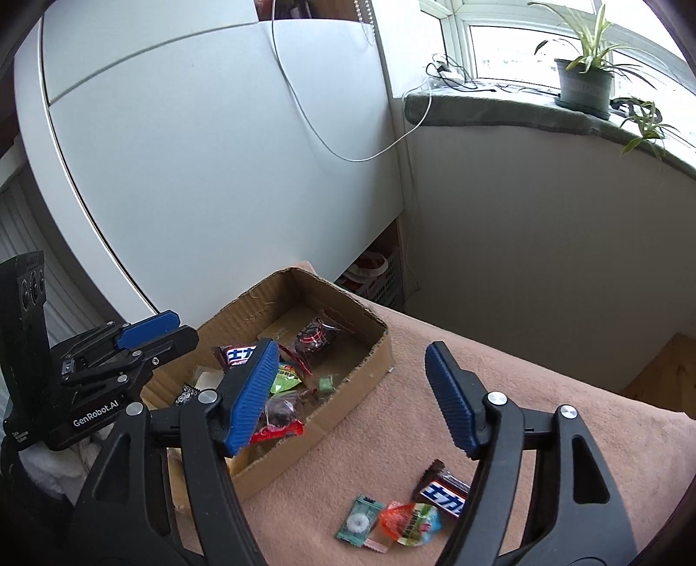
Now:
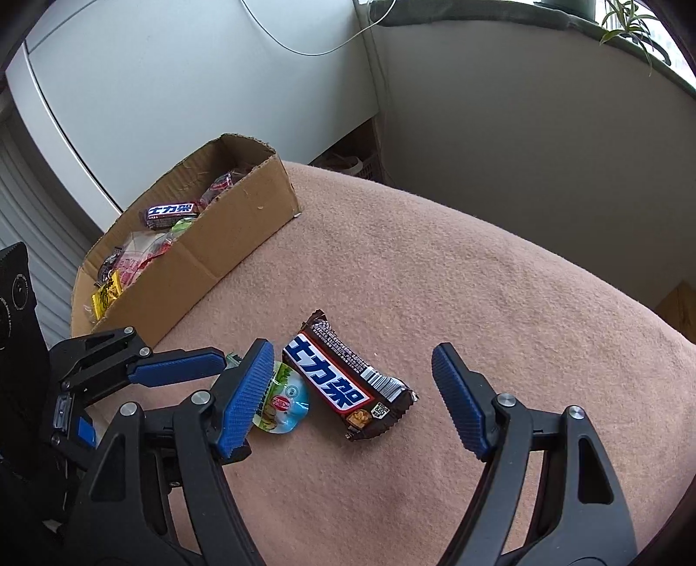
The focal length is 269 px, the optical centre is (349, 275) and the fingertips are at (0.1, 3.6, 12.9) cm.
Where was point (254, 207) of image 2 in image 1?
[367, 376]
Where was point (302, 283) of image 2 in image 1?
[413, 437]
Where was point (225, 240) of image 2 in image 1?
[343, 407]
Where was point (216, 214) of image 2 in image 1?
[343, 392]
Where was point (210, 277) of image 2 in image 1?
[322, 433]
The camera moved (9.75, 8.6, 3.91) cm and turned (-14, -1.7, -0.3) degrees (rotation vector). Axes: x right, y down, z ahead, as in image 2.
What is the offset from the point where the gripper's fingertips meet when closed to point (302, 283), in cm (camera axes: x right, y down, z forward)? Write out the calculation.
Match in image 1: (413, 437)
Lens distortion: too large to triangulate
Estimated depth ≈ 19.2 cm
Right of the camera = (x - centre x) × depth / focal length = (302 - 349) × 19.2 / 269 = -3.4 cm
Down from the camera = (y - centre y) × depth / focal length = (283 - 275) × 19.2 / 269 = 0.6 cm
From the fingertips = (right, down, depth) - fingertips = (-3.4, 0.6, 19.2) - (0.1, 3.6, 12.9) = (-3.5, -3.0, 6.3) cm
Between the fingers? no
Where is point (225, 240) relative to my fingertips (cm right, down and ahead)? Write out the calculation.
Match in image 1: (343, 407)
Lens distortion: too large to triangulate
Estimated depth ≈ 19.4 cm
Right of the camera ≈ -9.7 cm
Down from the camera ≈ -2.7 cm
From the fingertips = (right, down, depth) - fingertips = (-9.7, -2.7, 19.4) - (0.1, 3.6, 12.9) = (-9.8, -6.3, 6.5) cm
Between the fingers? no
